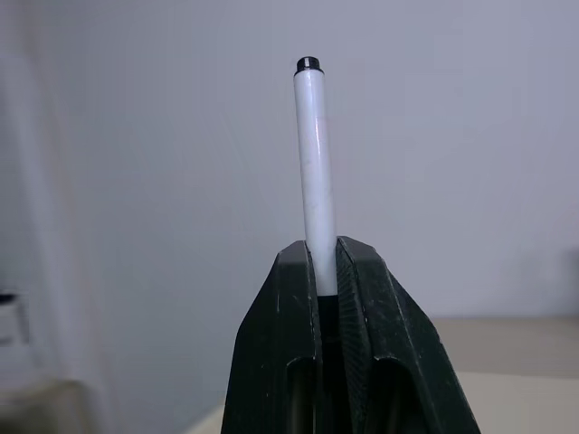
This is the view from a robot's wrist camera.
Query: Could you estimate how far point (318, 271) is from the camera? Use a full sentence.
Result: The distance between the lens and point (318, 271) is 8.8 centimeters.
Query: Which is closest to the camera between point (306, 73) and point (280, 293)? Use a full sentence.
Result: Depth-wise, of point (306, 73) and point (280, 293), the nearer is point (280, 293).
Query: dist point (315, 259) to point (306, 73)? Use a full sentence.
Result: The real-world distance between point (315, 259) and point (306, 73) is approximately 5.3 centimeters.
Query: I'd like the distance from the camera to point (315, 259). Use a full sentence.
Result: Looking through the camera, point (315, 259) is about 9.0 centimeters away.
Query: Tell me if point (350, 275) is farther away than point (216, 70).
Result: no
